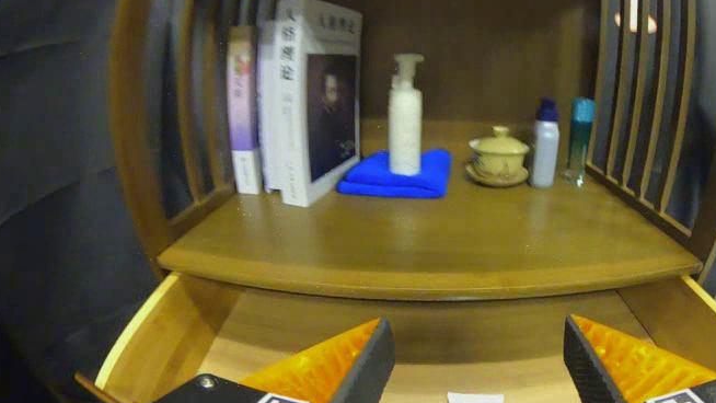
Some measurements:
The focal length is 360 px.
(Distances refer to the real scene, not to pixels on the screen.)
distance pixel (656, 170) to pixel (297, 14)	47.1cm
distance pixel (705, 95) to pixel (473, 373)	118.5cm
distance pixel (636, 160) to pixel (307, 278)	42.5cm
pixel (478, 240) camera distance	32.3cm
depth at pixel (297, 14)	33.3cm
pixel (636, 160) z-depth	35.8cm
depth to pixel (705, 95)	67.8cm
